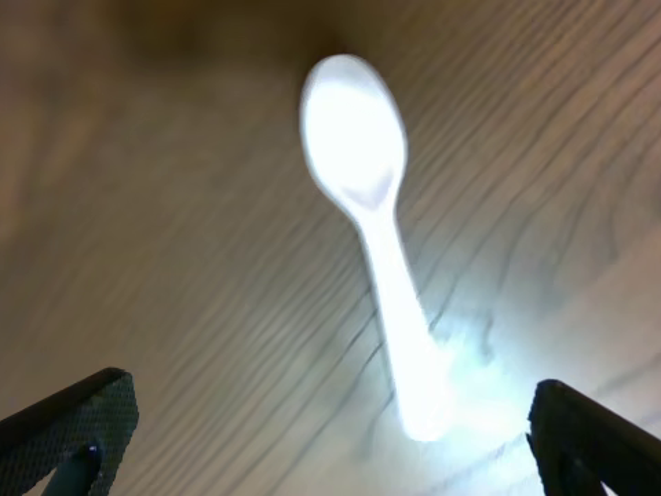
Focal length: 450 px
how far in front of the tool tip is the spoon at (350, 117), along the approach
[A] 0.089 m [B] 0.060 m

[A]

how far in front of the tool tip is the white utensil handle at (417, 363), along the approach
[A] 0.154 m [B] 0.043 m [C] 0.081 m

[C]

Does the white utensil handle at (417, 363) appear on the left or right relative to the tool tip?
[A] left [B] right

[B]

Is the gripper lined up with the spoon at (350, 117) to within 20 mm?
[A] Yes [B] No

[B]

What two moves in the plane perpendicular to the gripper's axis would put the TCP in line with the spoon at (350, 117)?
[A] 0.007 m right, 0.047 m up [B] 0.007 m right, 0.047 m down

[A]

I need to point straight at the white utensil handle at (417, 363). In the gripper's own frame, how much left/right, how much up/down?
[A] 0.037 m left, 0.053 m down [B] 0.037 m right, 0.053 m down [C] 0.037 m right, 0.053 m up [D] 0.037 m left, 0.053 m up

[B]

